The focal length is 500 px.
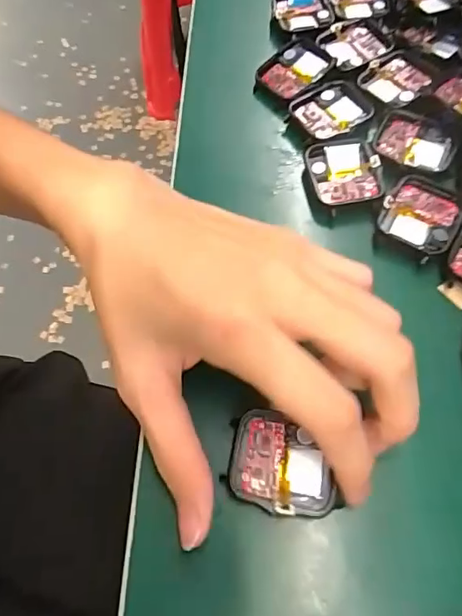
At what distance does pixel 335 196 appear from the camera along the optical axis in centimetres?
26.4

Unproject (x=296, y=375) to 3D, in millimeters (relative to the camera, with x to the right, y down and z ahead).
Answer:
(23, 23, 177)

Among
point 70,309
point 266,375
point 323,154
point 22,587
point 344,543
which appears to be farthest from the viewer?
point 70,309

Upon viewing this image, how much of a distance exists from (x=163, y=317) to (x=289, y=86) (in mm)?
185

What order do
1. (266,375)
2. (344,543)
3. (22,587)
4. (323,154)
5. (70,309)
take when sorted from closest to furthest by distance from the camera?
(266,375)
(344,543)
(323,154)
(22,587)
(70,309)

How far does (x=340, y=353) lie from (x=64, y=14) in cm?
176.8

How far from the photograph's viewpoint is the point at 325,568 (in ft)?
0.666

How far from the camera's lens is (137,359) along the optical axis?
0.201 meters

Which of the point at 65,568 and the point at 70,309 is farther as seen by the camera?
the point at 70,309

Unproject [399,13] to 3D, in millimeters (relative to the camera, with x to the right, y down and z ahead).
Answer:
(110, -193, 315)

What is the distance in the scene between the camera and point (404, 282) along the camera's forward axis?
9.78 inches

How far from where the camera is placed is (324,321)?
18.0 cm

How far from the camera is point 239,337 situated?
0.176m

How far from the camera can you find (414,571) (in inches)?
8.35

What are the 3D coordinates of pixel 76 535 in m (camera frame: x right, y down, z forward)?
(-0.112, 0.164, 0.369)

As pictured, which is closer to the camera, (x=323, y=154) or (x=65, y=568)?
(x=323, y=154)

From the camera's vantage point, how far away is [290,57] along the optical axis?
0.304 metres

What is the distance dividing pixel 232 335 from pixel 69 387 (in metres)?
0.259

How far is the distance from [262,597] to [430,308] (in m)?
0.147

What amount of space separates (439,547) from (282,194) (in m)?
0.181

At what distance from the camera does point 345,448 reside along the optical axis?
18.0cm

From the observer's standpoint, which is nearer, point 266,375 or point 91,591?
point 266,375
